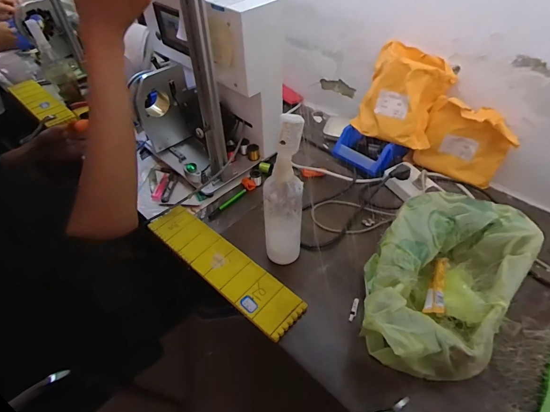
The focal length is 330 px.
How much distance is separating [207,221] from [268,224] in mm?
195

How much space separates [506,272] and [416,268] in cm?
13.2

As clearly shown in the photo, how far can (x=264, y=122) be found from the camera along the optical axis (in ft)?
2.414

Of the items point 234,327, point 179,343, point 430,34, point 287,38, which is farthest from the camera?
point 234,327

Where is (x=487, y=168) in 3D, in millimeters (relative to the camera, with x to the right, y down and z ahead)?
(462, -80, 712)

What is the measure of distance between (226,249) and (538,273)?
563 mm

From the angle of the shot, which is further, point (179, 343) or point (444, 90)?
point (179, 343)

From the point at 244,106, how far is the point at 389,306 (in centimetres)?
51.3

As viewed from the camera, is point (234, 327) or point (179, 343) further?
point (234, 327)

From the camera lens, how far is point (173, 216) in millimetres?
704

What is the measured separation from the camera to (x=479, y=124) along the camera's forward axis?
665 millimetres

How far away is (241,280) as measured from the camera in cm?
58.4

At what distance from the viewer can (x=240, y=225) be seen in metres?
0.694

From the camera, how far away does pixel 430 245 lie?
50.0cm

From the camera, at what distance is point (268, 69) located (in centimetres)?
66.6

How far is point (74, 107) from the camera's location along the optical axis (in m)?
1.031

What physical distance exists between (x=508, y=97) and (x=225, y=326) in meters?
1.215

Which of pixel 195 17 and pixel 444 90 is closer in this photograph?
pixel 195 17

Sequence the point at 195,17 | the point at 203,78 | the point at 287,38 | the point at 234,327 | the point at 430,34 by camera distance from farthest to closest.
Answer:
the point at 234,327 → the point at 287,38 → the point at 430,34 → the point at 203,78 → the point at 195,17

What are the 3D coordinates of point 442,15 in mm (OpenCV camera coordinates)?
(338, -385, 670)

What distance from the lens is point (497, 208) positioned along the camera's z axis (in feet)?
1.797

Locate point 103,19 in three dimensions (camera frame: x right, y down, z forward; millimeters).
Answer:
(-244, -264, 472)

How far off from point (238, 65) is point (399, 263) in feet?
1.539
